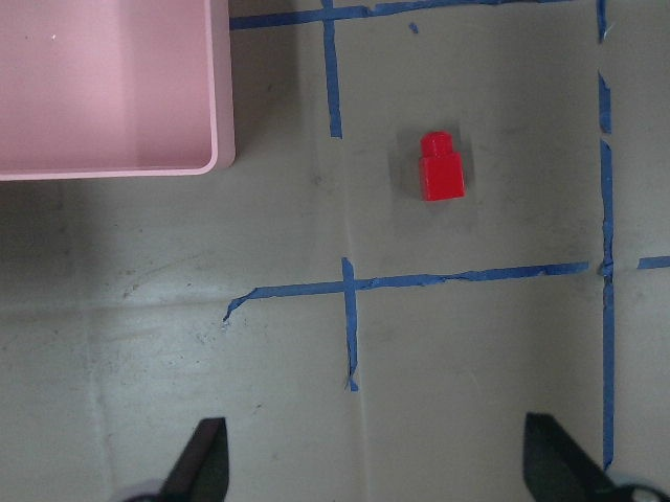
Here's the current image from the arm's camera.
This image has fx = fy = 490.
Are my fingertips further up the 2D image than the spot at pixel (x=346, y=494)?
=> yes
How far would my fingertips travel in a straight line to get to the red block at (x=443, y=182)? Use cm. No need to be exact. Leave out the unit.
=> 28
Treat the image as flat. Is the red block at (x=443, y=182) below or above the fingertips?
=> above
